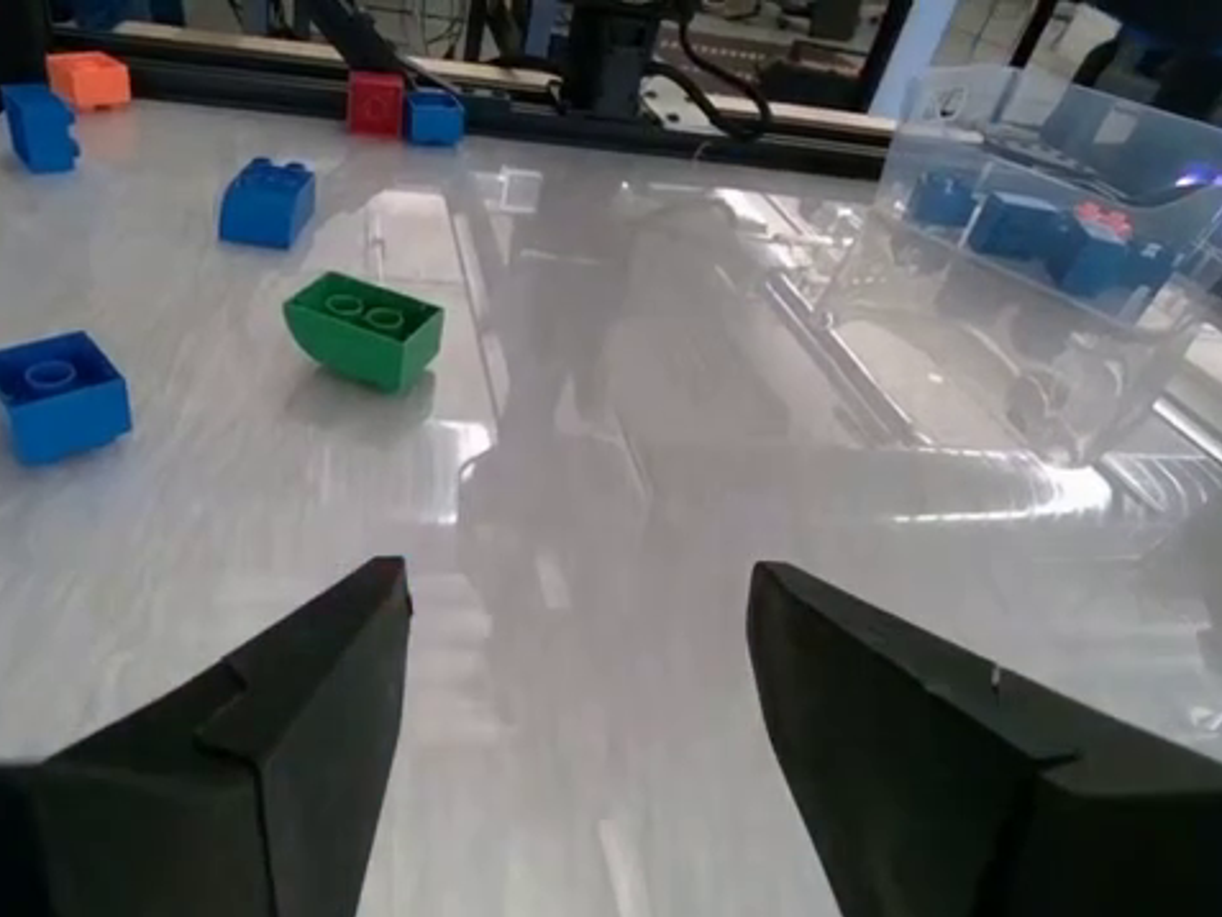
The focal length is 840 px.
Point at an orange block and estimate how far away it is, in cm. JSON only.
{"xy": [85, 73], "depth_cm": 45.3}
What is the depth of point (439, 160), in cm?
48.9
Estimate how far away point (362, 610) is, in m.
0.09
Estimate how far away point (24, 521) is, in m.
0.22
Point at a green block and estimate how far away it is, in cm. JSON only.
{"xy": [365, 331], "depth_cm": 28.2}
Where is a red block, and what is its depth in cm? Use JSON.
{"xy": [372, 88], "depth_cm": 48.6}
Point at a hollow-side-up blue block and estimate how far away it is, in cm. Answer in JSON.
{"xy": [34, 111], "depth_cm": 38.0}
